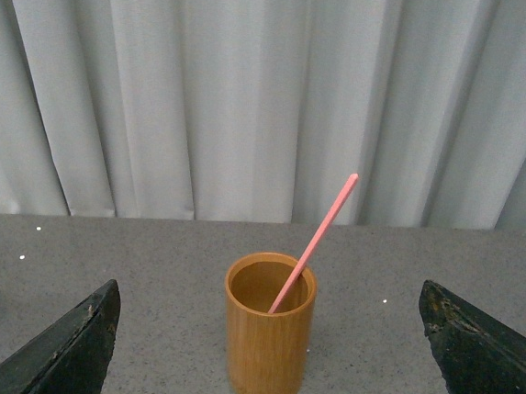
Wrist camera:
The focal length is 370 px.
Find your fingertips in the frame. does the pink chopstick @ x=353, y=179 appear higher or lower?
higher
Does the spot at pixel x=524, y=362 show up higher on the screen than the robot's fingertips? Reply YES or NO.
NO
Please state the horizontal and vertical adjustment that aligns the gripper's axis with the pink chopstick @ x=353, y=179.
3.8 inches right, 2.6 inches down
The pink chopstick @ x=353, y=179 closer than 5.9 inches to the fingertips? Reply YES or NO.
NO
